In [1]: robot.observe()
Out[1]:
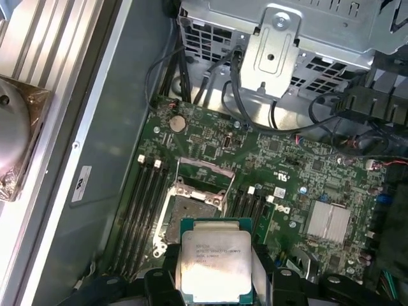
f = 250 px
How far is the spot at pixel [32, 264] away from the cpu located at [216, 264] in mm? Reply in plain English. My estimate is 121 millimetres.
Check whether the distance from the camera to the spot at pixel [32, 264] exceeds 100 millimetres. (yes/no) yes
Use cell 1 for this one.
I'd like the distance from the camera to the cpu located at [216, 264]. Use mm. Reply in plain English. Close to 150 millimetres.
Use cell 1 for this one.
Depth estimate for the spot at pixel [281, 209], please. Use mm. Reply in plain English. About 310 millimetres from the camera.
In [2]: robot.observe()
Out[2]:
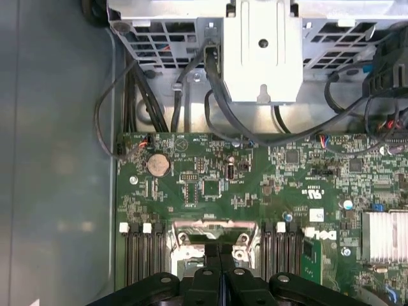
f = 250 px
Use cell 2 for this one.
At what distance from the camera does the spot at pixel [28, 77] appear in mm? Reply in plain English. 115 millimetres, roughly.
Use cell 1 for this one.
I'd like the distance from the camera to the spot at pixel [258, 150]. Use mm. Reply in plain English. I'd estimate 315 millimetres.
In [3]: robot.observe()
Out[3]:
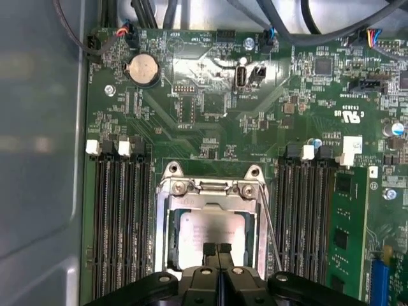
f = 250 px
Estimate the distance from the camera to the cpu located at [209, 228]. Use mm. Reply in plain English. About 166 millimetres.
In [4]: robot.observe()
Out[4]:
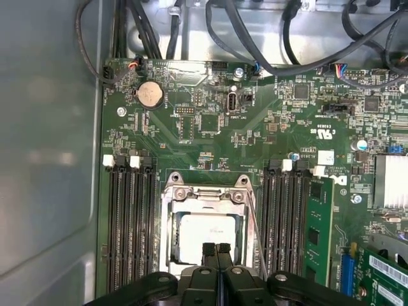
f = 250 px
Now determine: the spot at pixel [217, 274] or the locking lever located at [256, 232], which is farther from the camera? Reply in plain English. The locking lever located at [256, 232] is further.
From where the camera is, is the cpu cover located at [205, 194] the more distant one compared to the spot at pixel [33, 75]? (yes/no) yes
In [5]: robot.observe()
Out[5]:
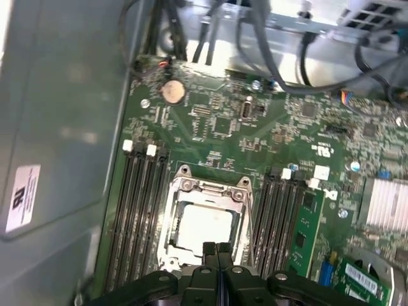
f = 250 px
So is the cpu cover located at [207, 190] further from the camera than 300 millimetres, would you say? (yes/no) no
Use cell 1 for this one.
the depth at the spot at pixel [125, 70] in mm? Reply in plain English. About 213 millimetres.
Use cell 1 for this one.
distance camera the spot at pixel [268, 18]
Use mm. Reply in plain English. 240 millimetres from the camera.
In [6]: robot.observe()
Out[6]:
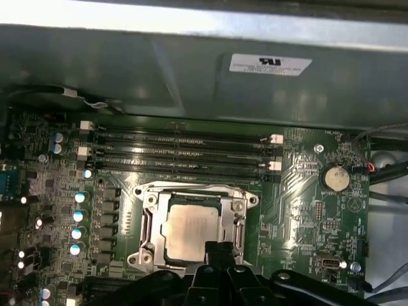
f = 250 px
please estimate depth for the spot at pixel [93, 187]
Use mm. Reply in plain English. Looks like 208 millimetres.
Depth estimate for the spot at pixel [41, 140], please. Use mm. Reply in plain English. 210 millimetres or so.
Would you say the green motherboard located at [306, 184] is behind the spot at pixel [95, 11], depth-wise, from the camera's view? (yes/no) yes
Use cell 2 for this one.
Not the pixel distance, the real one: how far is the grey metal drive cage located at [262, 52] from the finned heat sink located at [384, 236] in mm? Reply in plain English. About 193 millimetres, straight-line.
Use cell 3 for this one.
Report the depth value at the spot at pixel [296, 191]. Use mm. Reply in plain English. Roughly 170 millimetres from the viewpoint.
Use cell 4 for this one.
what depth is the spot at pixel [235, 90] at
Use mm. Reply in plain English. Estimated at 204 millimetres.
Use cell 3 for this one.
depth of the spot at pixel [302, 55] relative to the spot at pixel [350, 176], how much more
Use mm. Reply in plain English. About 23 millimetres further away.
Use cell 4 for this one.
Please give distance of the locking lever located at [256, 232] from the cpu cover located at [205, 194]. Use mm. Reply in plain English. 52 millimetres or so.
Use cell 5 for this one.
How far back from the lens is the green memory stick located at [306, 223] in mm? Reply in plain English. It's roughly 207 millimetres from the lens.
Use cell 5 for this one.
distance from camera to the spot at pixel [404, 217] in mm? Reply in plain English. About 220 millimetres from the camera.
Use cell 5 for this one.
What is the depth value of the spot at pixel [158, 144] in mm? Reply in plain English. Its depth is about 226 millimetres.
